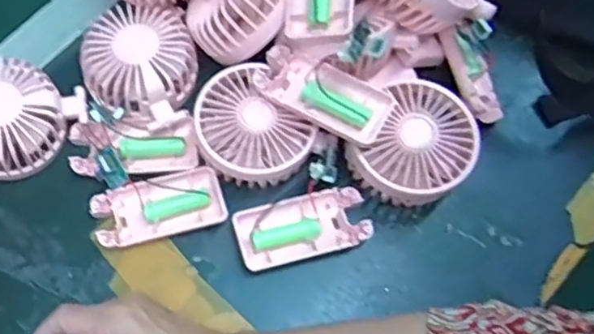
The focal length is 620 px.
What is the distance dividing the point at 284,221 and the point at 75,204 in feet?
0.515

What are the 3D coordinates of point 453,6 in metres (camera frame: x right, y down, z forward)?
(0.102, -0.106, 0.459)

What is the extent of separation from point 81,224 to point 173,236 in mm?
70

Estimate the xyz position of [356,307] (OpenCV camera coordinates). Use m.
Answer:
(0.041, 0.100, 0.449)

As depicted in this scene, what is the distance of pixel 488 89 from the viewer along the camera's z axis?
0.528 meters

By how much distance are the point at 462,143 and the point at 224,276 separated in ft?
0.623

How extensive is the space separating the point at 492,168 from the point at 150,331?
0.290 meters

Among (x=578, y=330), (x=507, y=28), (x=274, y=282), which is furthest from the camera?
(x=507, y=28)

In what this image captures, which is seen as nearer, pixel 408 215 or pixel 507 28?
pixel 408 215

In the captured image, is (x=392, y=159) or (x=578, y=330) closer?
(x=578, y=330)

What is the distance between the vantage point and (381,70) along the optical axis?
1.664ft

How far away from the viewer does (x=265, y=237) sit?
44.6 cm

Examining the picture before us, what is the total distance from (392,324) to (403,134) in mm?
137

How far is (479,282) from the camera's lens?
471 millimetres

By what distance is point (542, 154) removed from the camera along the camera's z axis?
1.682 ft

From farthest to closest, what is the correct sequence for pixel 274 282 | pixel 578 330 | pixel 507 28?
1. pixel 507 28
2. pixel 274 282
3. pixel 578 330

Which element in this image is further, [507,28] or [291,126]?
[507,28]

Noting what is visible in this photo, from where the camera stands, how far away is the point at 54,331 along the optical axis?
36.7 cm

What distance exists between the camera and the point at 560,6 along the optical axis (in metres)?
0.539

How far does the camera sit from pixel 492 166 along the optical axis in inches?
19.93

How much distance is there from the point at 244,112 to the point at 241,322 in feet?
0.487

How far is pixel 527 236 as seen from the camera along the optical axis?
487mm

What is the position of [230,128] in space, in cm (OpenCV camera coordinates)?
(-4.8, -2.7, 44.6)
